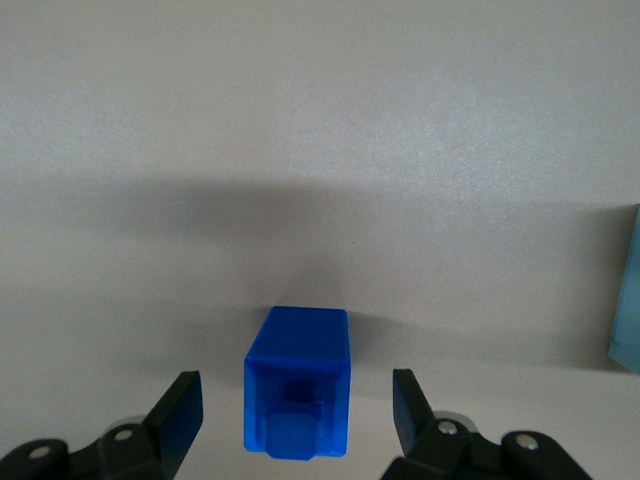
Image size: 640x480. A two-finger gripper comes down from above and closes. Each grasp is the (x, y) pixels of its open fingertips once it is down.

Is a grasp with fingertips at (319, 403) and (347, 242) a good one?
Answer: No

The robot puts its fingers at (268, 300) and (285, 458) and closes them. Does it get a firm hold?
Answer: Yes

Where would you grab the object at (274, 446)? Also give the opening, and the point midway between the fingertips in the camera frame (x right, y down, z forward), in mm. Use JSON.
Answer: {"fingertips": [[230, 381], [372, 387]], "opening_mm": 68, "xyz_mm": [-11, 68, 182]}

